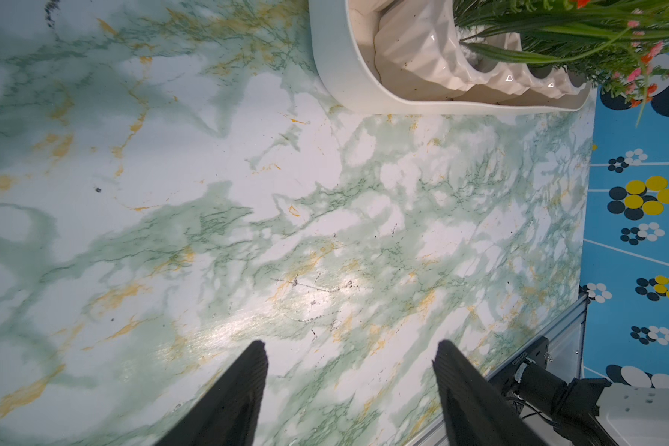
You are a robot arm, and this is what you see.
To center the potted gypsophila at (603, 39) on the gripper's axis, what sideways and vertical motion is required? Right by 7.4 in, up by 4.3 in.
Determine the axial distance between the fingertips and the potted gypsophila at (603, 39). 6.0 in.
